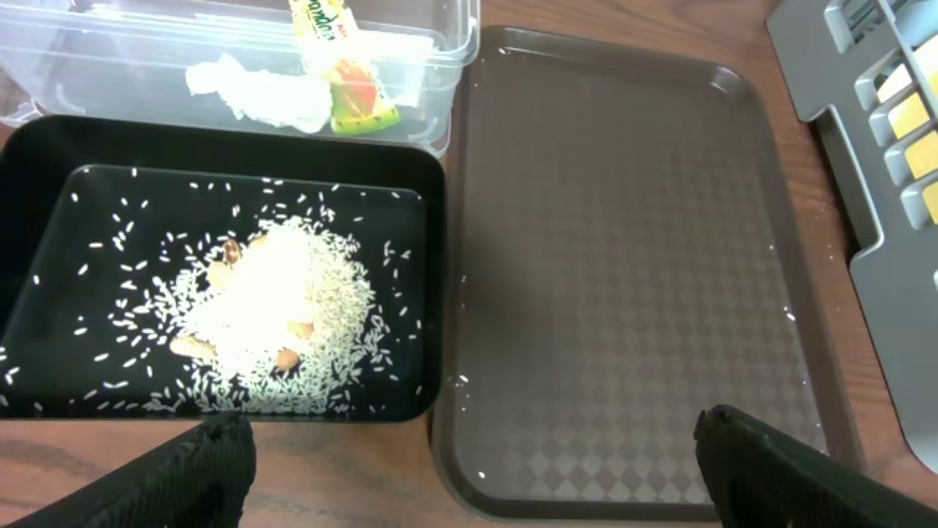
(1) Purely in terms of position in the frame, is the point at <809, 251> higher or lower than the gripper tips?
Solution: Higher.
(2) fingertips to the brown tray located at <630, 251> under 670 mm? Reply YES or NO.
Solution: YES.
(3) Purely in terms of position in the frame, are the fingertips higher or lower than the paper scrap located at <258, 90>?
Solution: Lower.
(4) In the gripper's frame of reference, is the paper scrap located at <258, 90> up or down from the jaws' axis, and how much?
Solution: Up by 36 mm.
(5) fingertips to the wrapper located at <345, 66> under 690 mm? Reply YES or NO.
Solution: YES.
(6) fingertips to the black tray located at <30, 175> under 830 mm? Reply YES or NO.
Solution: YES.
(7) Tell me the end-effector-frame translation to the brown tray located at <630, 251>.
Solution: Right by 126 mm / down by 85 mm / forward by 275 mm.
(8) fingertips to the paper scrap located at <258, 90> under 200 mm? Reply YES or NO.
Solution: NO.
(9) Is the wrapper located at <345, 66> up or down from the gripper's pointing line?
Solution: Up.
